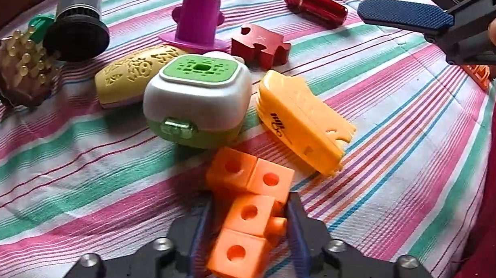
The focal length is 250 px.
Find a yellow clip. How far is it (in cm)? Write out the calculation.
Position in the image: (302, 121)
Endpoints: (259, 81), (343, 156)
Span in the image = sqrt((343 - 259)**2 + (156 - 81)**2) = 113 px
Real span ~ 6.4 cm
Distance = focal length * real span / span in the image = 250 * 6.4 / 113 = 14.2 cm
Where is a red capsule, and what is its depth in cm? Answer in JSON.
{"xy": [316, 5], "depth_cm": 23.2}
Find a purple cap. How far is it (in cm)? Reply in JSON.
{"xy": [197, 21], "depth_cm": 16.8}
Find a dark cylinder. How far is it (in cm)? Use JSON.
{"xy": [80, 21], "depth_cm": 13.3}
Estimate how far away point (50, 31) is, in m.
0.126
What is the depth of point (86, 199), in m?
0.116
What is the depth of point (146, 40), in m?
0.196
